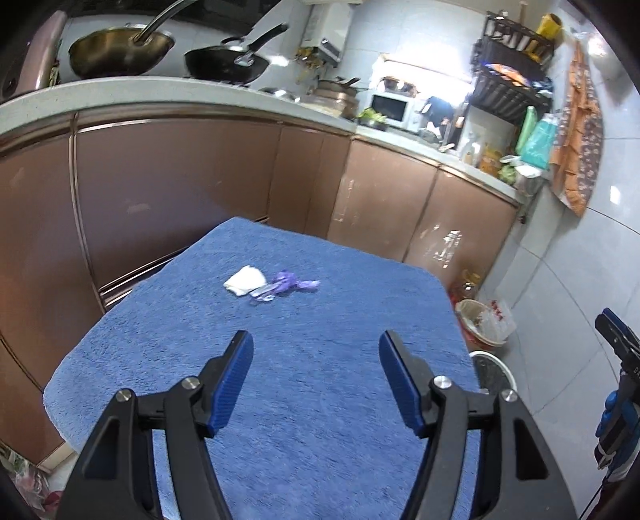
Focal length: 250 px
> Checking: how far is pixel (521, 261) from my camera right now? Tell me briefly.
The distance between the lens and pixel (521, 261) is 0.787 m.
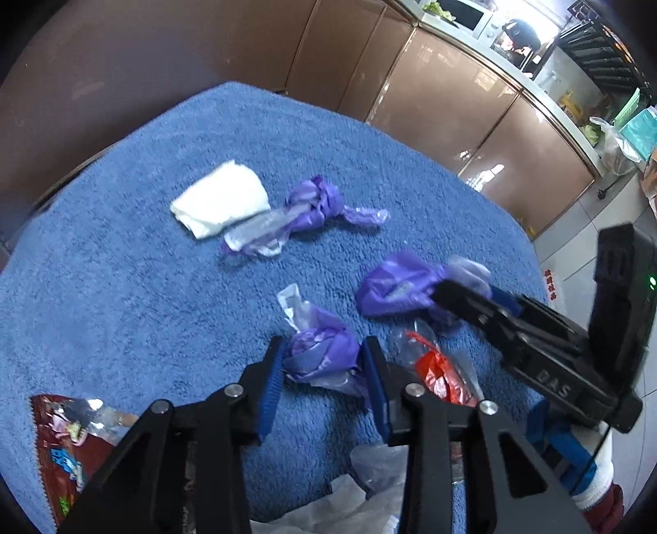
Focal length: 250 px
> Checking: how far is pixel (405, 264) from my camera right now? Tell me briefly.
The distance between the lens and pixel (405, 264) is 0.161 m.
